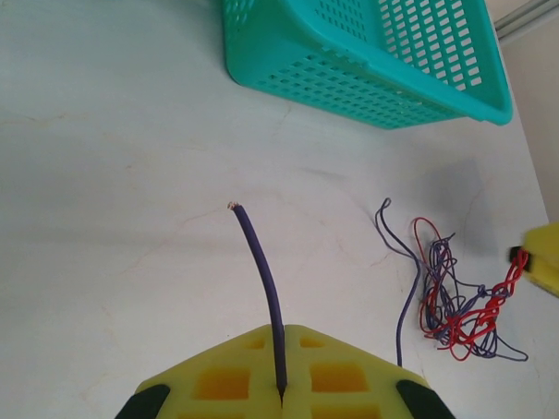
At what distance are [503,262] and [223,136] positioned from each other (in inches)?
16.11

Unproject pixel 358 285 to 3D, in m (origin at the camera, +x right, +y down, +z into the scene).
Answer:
(0.065, 0.062, 0.296)

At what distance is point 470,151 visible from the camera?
49.1 centimetres

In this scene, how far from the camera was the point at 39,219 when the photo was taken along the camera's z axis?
174mm

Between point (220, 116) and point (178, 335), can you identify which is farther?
point (220, 116)

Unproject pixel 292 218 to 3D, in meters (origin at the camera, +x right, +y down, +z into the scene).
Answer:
(0.010, 0.006, 0.271)

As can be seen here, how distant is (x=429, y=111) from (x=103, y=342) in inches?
11.21

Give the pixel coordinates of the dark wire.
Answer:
(263, 279)

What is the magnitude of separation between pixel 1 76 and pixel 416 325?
0.35 m

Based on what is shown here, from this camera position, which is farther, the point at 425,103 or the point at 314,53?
the point at 425,103

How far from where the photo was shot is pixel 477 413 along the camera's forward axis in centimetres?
35.1

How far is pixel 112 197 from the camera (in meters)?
0.20

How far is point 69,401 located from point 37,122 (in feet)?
0.45

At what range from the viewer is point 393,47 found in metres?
0.39

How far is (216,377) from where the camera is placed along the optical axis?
0.238 feet

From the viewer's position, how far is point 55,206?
18.0 cm

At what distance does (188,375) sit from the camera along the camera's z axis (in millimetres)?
67

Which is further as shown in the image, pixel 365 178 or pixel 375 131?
pixel 375 131
